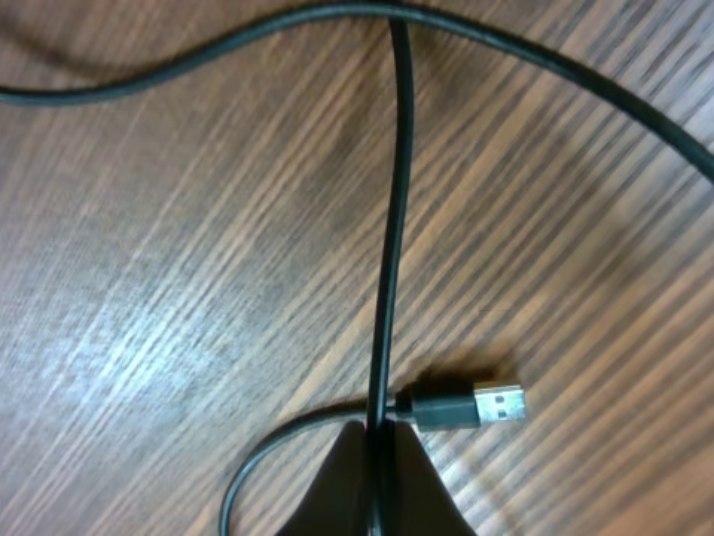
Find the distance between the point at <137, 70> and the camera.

It's about 110 mm away.

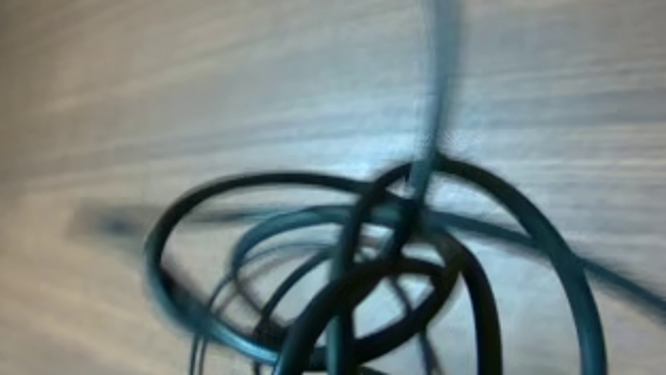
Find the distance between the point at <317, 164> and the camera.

It's about 357 mm away.

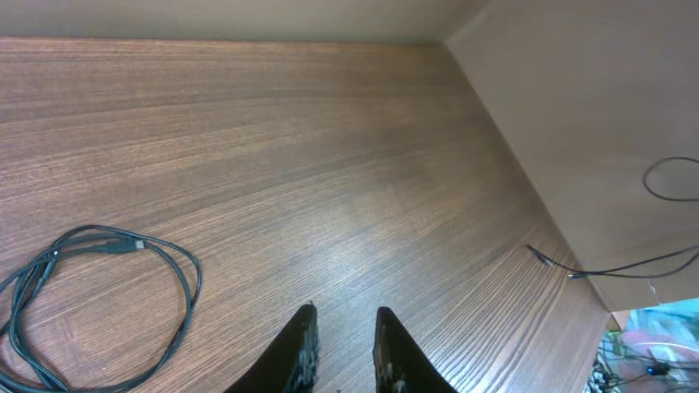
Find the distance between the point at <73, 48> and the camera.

It's about 379 mm away.

